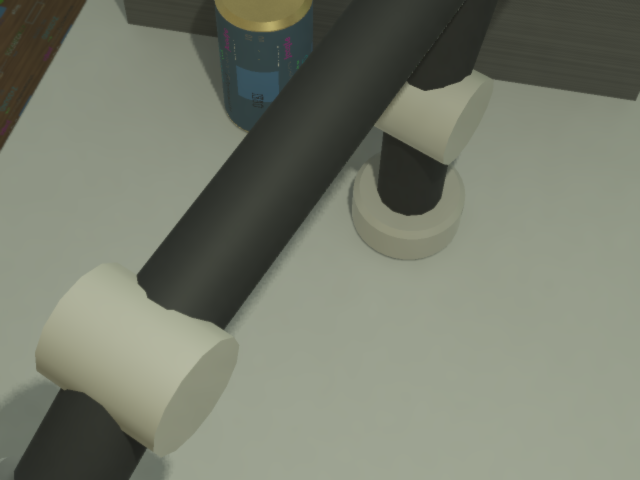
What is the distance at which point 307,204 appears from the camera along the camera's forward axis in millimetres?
493

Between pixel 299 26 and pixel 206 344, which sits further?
pixel 299 26

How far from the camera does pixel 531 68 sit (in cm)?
82.5

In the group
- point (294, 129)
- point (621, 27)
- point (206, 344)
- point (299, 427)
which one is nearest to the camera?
point (206, 344)

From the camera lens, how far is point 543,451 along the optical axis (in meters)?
0.689

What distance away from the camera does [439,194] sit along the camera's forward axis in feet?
2.405

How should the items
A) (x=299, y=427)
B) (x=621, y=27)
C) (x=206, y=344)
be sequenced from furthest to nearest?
(x=621, y=27), (x=299, y=427), (x=206, y=344)

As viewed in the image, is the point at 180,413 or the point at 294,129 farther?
the point at 294,129

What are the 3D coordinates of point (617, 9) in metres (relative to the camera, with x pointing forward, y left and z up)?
(0.758, -0.206, 0.160)

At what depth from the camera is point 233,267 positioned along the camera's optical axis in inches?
18.41

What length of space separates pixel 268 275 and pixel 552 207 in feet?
0.689

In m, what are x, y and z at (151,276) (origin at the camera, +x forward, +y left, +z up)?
(0.463, 0.071, -0.015)

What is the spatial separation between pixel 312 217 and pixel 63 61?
239 millimetres

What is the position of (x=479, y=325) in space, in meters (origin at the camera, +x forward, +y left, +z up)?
(0.734, -0.107, -0.057)

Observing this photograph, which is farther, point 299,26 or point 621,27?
point 621,27

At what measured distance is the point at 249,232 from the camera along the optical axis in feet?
1.549

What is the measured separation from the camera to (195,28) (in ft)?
2.811

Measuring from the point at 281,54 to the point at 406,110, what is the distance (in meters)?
0.130

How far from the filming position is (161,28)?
0.864 metres

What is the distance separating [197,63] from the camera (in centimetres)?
84.7

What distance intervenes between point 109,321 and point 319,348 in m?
0.294

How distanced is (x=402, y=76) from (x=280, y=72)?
23.9 centimetres

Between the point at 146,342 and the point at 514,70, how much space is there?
1.568ft
